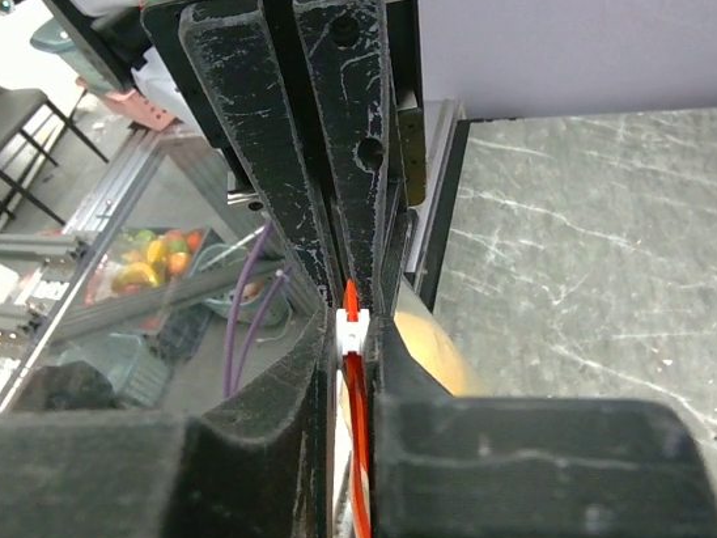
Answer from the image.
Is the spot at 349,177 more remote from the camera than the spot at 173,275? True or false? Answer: false
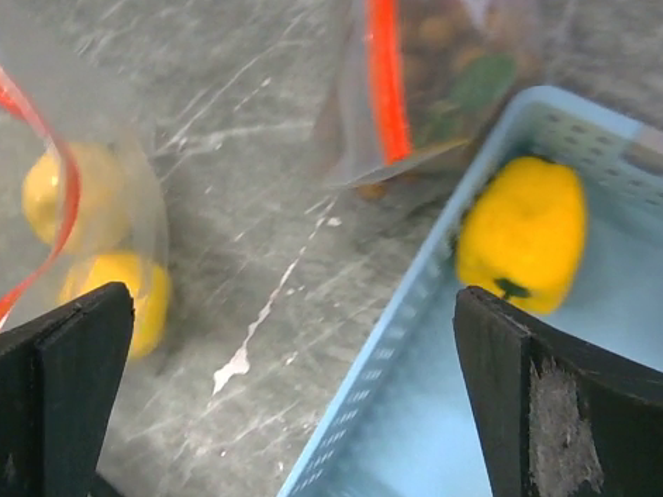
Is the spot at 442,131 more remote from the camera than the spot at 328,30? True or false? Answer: false
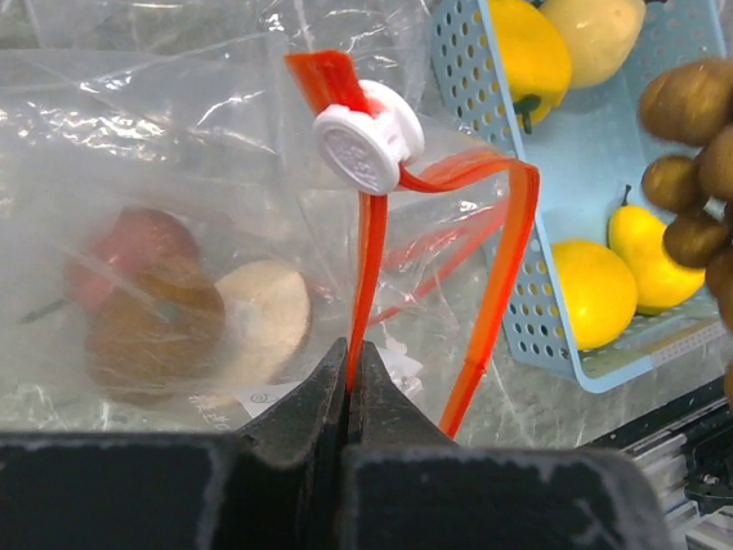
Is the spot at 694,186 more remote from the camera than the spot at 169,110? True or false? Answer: false
